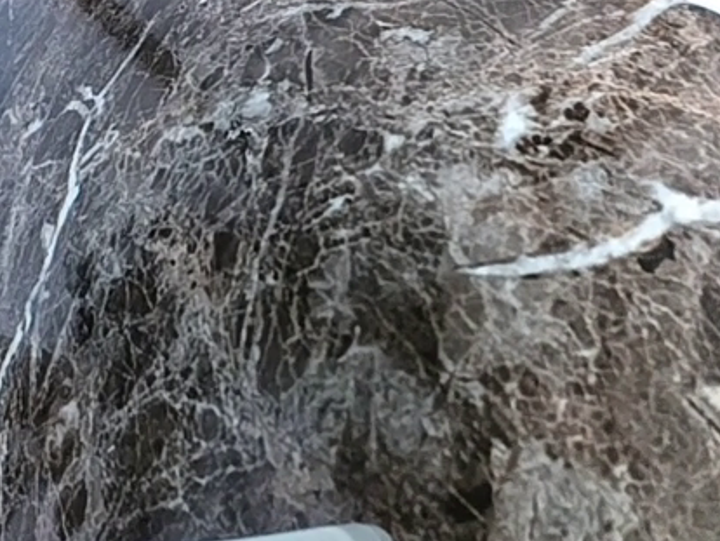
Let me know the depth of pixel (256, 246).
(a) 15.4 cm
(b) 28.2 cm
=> (a)
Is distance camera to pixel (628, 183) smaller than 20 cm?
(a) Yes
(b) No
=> (a)
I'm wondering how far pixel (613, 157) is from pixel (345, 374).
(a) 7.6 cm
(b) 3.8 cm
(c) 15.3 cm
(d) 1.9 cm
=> (a)
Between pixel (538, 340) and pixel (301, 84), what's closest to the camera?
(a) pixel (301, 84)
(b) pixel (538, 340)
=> (b)
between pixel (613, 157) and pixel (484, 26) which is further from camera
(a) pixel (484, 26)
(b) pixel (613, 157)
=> (a)
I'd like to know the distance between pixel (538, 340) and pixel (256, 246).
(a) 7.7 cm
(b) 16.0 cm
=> (a)
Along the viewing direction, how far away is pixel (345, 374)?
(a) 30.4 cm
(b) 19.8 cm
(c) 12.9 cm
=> (c)
